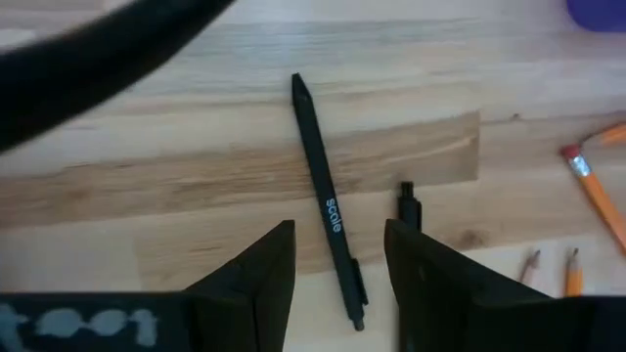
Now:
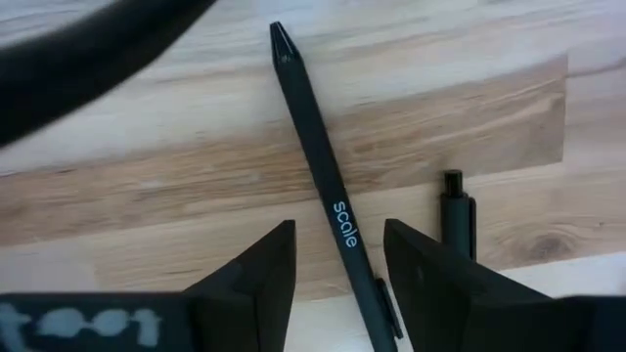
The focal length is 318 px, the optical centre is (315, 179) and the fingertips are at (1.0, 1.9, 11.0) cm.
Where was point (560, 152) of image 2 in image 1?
[477, 173]
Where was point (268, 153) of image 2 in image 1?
[281, 161]
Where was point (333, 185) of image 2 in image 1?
[326, 187]
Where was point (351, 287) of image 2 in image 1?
[334, 265]
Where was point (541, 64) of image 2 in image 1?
[463, 114]
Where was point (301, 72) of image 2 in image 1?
[311, 107]
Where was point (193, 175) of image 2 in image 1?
[224, 174]
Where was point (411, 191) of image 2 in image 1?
[378, 194]
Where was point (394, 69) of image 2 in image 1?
[370, 110]
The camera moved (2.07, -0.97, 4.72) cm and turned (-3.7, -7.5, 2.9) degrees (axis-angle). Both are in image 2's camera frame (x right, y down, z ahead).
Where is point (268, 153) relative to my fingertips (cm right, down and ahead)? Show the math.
In image 1: (281, 161)
Lens distortion: small
Corrected for the turn = (281, 161) rotated by (3.7, 7.5, -2.9) degrees = (321, 141)
Parallax in x = 321 − 268 = 53 px
Pixels from centre = 321 − 315 = 6 px
Depth = (focal length × move right − pixels from centre × move ahead) ÷ parallax = (318 × 2.07 − 6 × 4.72) ÷ 53 = (658.26 − 28.32) ÷ 53 = 629.94 ÷ 53 = 11.9 cm
Right of the camera = (x − centre x) × depth ÷ focal length = (268 − 315) × 11.9 ÷ 318 = -1.8 cm
Down from the camera = (y − centre y) × depth ÷ focal length = (153 − 179) × 11.9 ÷ 318 = -1.0 cm
Offset = (right, down, depth) − fingertips = (-1.8, -1.0, 11.9) − (1.0, 1.9, 11.0) = (-2.8, -2.9, 0.9) cm
Is that point where the fingertips would close? no
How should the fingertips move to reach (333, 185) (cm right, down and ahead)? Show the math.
In image 1: (326, 187)
Lens distortion: small
Corrected for the turn = (326, 187) rotated by (3.7, 7.5, -2.9) degrees = (368, 165)
Parallax in x = 368 − 333 = 35 px
Pixels from centre = 368 − 315 = 53 px
Depth = (focal length × move right − pixels from centre × move ahead) ÷ parallax = (318 × 2.07 − 53 × 4.72) ÷ 35 = (658.26 − 250.16) ÷ 35 = 408.1 ÷ 35 = 11.7 cm
Right of the camera = (x − centre x) × depth ÷ focal length = (333 − 315) × 11.7 ÷ 318 = 0.7 cm
Down from the camera = (y − centre y) × depth ÷ focal length = (185 − 179) × 11.7 ÷ 318 = 0.2 cm
Offset = (right, down, depth) − fingertips = (0.7, 0.2, 11.7) − (1.0, 1.9, 11.0) = (-0.3, -1.7, 0.7) cm
Is that point where the fingertips would close? maybe
